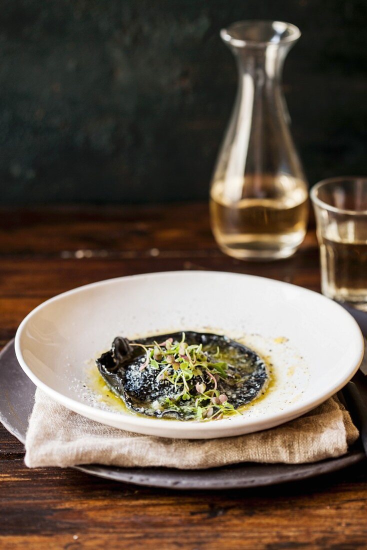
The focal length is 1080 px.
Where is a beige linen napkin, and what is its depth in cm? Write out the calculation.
Position in the image: (141, 450)
Edge pixels: (25, 441), (355, 439)
Apparent size = sqrt((355 - 25)^2 + (441 - 439)^2) = 330 px
Actual size ≈ 20.0 cm
Depth = focal length * actual size / apparent size = 1080 * 20.0 / 330 = 65.5 cm
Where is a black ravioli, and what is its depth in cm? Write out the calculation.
Position in the image: (154, 389)
Edge pixels: (101, 374), (266, 371)
Apparent size = sqrt((266 - 101)^2 + (374 - 371)^2) = 165 px
Actual size ≈ 11.2 cm
Depth = focal length * actual size / apparent size = 1080 * 11.2 / 165 = 73.3 cm
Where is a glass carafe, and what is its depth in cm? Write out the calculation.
Position in the image: (259, 153)
Edge pixels: (258, 258), (259, 21)
Apparent size = sqrt((259 - 258)^2 + (258 - 21)^2) = 237 px
Actual size ≈ 21.8 cm
Depth = focal length * actual size / apparent size = 1080 * 21.8 / 237 = 99.3 cm
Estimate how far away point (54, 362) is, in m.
0.745
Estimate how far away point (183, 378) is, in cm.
70.1
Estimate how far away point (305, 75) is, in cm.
117.8
